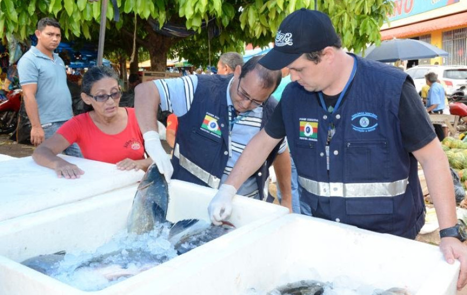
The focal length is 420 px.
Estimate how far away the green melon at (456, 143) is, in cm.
627.3
